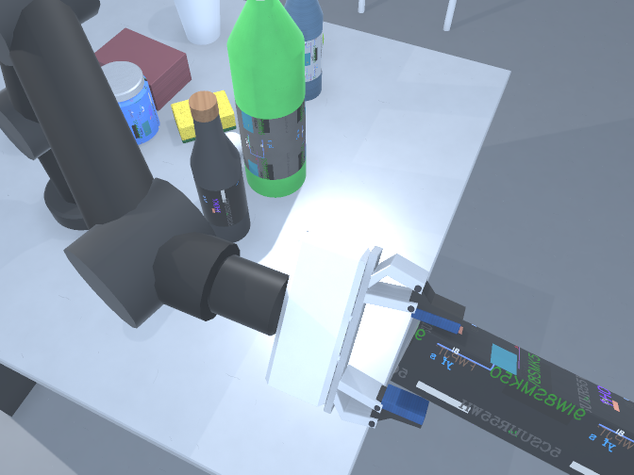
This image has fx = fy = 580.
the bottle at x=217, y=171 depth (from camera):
658 mm
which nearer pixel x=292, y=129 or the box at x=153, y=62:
pixel x=292, y=129
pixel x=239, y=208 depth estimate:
730 mm
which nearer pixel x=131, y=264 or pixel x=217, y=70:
pixel x=131, y=264
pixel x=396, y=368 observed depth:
391 mm
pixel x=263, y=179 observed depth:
792 mm
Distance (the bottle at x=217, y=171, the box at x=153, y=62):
345 mm
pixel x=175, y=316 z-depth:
718 mm
